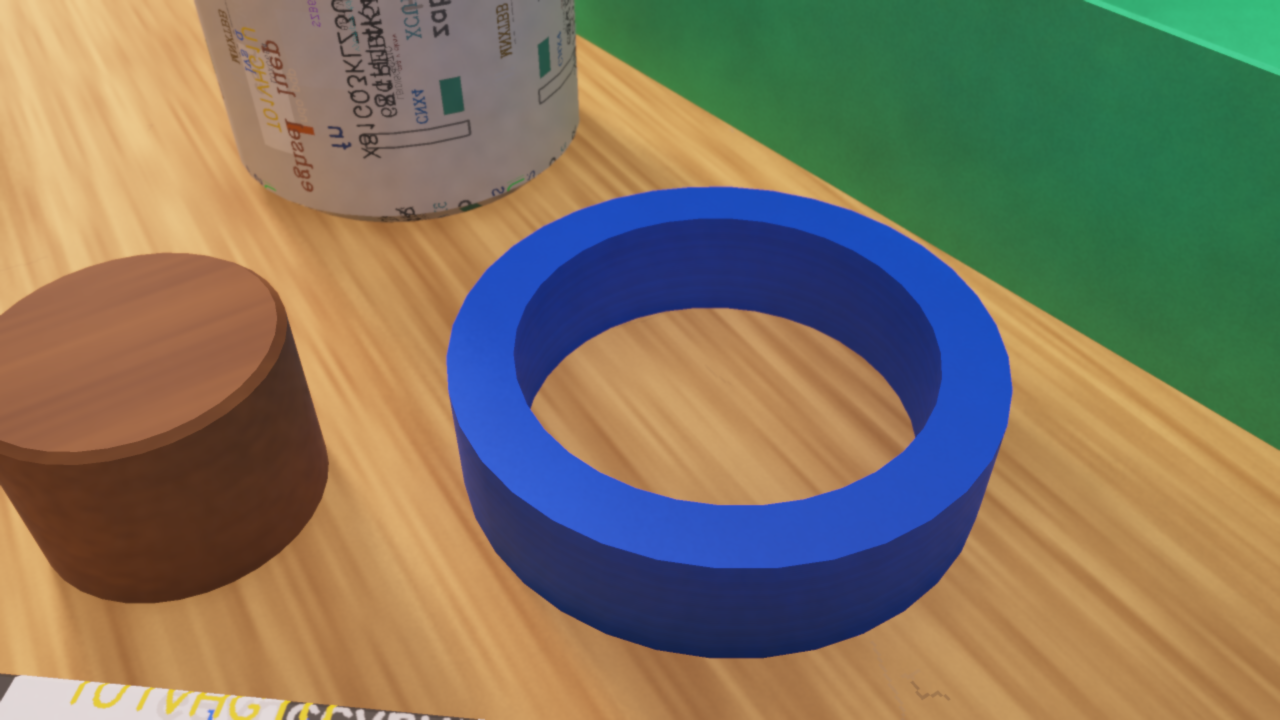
how far past the cylinder near 157,426 is the spot at 562,39, depth-wise
96mm
need distance the cylinder near 157,426 to the spot at 562,39
140mm
From this vantage point, how far off is the spot at 252,41?
227mm
